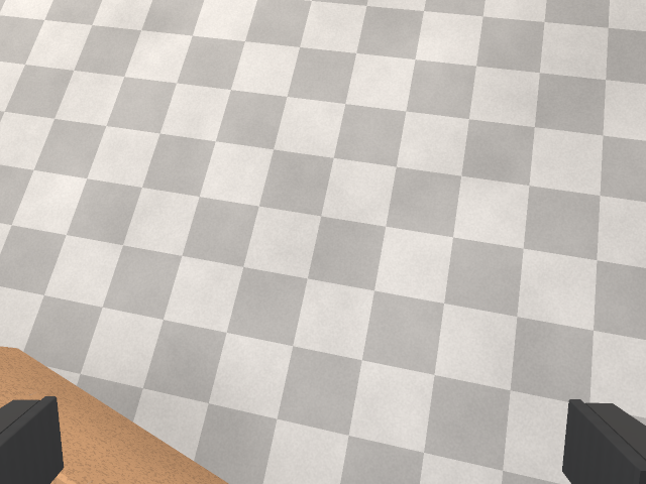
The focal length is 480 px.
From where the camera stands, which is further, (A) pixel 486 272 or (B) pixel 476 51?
(B) pixel 476 51

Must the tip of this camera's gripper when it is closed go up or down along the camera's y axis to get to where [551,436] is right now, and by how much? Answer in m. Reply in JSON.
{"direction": "down", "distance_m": 0.024}

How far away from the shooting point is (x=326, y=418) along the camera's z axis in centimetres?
15.8

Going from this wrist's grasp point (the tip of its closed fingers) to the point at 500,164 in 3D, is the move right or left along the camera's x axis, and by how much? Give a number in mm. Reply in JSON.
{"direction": "right", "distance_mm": 68}

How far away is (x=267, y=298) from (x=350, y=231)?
1.53 inches

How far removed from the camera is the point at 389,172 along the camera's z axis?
18.1 cm

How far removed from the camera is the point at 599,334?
0.157 metres

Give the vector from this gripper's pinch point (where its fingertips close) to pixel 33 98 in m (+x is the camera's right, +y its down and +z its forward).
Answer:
(-0.123, -0.099, 0.116)

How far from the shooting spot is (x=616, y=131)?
0.581 ft

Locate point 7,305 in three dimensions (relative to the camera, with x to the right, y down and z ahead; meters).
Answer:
(-0.119, 0.024, 0.181)

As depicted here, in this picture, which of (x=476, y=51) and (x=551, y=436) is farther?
(x=476, y=51)

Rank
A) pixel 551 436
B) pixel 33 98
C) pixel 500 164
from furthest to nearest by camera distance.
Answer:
pixel 33 98 → pixel 500 164 → pixel 551 436

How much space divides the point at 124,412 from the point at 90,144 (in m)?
0.108

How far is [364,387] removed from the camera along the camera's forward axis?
15.9cm

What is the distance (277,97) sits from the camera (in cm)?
19.6

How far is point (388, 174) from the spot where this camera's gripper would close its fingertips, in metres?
0.112

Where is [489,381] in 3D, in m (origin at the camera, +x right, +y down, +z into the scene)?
(0.054, 0.046, 0.156)

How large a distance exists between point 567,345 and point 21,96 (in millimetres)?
239

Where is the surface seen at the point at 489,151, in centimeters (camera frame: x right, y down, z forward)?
(6.2, -3.4, 18.0)

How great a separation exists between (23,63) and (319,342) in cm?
18.2

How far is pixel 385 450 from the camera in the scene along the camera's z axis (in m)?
0.153

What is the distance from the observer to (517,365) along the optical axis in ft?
0.514

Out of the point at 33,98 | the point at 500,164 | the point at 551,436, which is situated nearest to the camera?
the point at 551,436

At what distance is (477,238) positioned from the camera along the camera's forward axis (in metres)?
0.170

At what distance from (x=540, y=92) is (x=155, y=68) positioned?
0.158 metres

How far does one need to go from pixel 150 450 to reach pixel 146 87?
0.144 m
